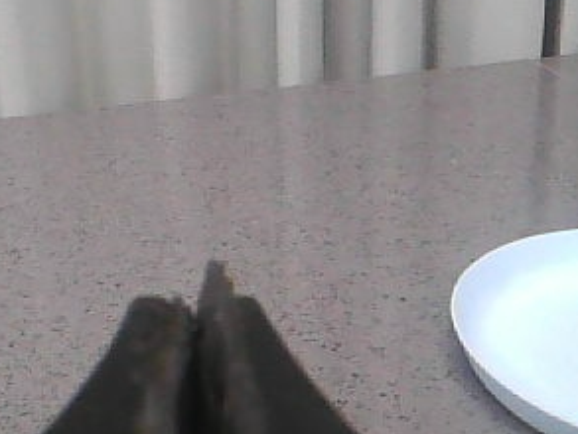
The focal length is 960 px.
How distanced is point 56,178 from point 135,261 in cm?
14.4

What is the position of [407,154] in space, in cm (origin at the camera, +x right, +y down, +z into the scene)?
(8.3, -4.4, 68.9)

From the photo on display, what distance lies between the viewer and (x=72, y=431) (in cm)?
8.5

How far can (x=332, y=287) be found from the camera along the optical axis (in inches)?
20.65

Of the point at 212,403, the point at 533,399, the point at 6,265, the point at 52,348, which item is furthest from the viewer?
the point at 6,265

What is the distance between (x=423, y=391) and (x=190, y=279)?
15.3cm

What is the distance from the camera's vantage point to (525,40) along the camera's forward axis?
2.908 ft

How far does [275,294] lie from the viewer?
1.702 ft

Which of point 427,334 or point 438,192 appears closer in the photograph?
point 427,334

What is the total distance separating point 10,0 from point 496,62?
1.426ft

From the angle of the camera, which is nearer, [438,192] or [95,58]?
[438,192]

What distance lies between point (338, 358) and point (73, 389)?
0.124 meters

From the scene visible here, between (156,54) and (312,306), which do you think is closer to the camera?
(312,306)

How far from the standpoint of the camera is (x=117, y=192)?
2.116 ft

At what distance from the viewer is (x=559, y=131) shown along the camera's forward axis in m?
0.725

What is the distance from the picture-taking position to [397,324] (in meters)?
0.492

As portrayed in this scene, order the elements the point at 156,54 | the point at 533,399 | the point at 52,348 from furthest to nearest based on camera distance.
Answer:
1. the point at 156,54
2. the point at 52,348
3. the point at 533,399

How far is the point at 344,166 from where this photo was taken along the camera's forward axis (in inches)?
26.52

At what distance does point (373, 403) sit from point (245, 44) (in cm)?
47.4

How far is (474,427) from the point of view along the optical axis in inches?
16.53

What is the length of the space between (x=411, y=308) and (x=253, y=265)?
9.4cm

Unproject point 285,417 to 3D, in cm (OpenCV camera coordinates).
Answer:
(0.0, 1.8, 9.0)

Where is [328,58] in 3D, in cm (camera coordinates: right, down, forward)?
(3.5, -14.2, 86.4)
